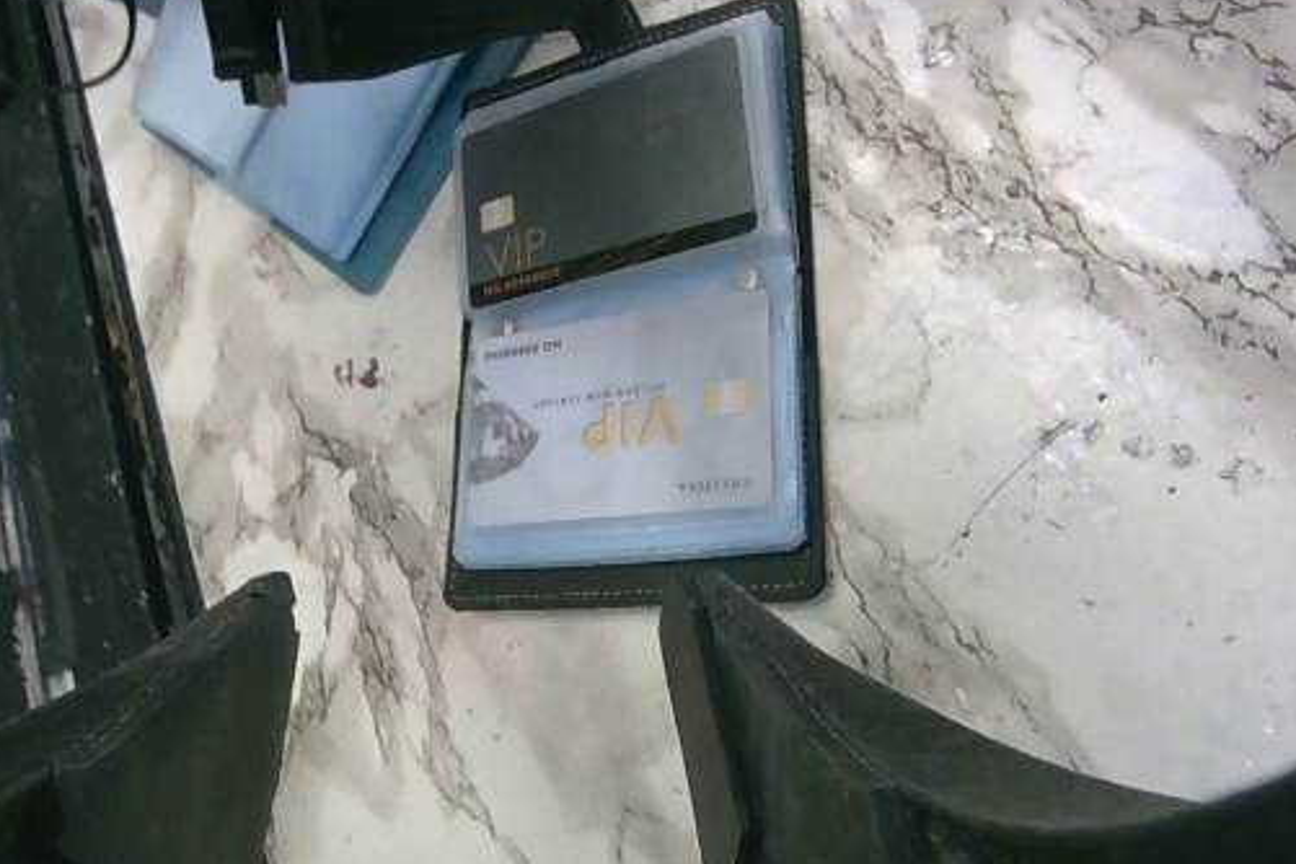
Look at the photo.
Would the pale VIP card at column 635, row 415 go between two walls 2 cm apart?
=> no
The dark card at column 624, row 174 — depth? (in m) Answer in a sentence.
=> In this image, the depth of the dark card at column 624, row 174 is roughly 0.27 m.
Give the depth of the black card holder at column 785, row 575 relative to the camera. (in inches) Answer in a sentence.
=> Seen from the camera, the black card holder at column 785, row 575 lies at a depth of 9 in.
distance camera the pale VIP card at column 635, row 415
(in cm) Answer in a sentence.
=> The range from the camera to the pale VIP card at column 635, row 415 is 26 cm.
